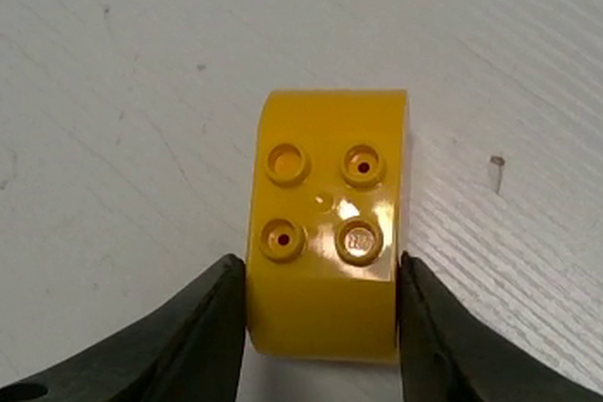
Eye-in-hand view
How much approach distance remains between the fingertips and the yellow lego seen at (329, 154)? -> 0.017 m.
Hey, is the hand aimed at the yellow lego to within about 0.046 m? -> Yes.
